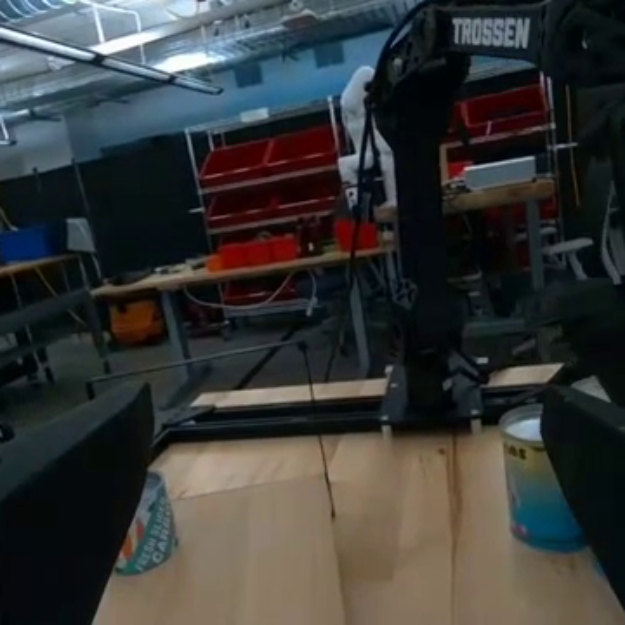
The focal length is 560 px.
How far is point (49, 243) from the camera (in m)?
3.609
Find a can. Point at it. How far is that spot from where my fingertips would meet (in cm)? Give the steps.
Where the fingertips would meet: pixel (363, 415), depth ≈ 11.0 cm
Can: pixel (544, 526), depth ≈ 44.8 cm
Forward = object depth − fingertip depth = 44.8 − 11.0 = 33.8 cm
Right of the fingertips ≈ 17.7 cm
Down from the fingertips ≈ 14.9 cm
Total distance = √(forward² + right² + down²) = √(33.8² + 17.7² + 14.9²) = 41.0 cm
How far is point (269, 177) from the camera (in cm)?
356.6
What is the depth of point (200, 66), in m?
4.984
